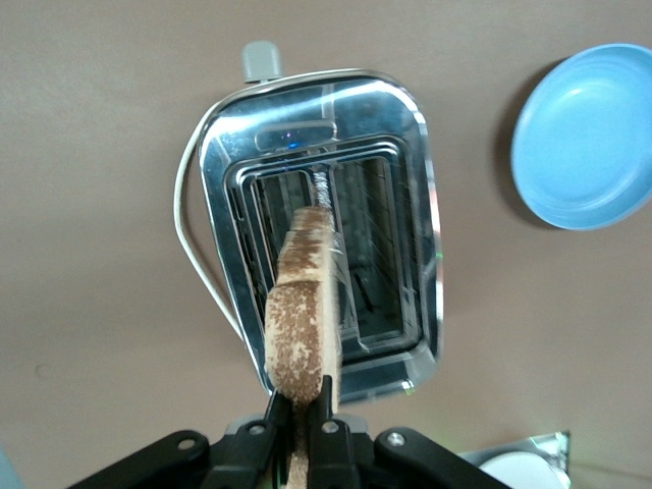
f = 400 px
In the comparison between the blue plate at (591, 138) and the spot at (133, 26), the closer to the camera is the spot at (133, 26).
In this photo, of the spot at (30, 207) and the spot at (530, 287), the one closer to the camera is the spot at (30, 207).
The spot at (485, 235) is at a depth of 0.477 meters.
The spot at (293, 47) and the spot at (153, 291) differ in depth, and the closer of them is the spot at (293, 47).
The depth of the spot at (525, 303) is 0.514 meters.
